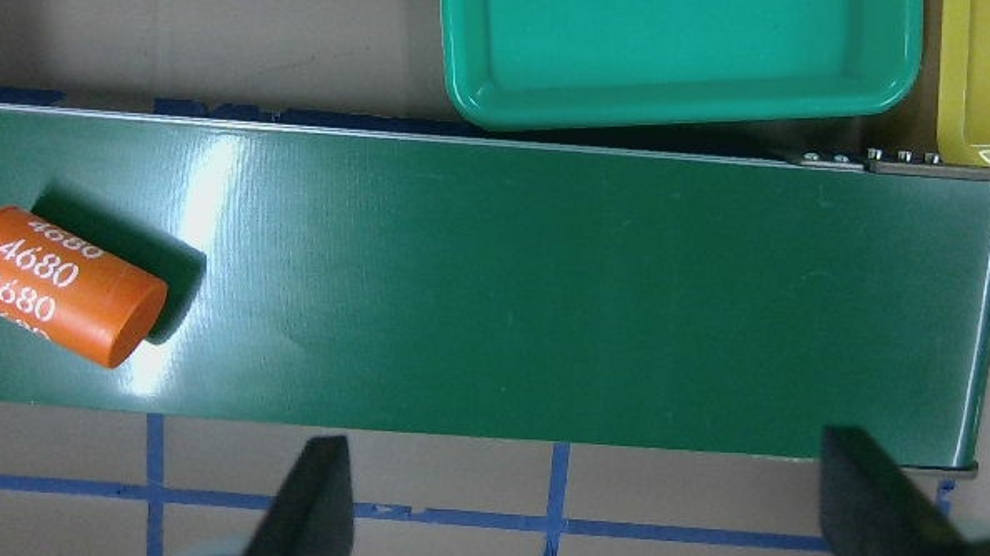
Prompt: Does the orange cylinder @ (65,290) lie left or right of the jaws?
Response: I'm going with left.

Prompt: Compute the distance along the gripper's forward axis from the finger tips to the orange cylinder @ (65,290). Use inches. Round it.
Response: 8 in forward.

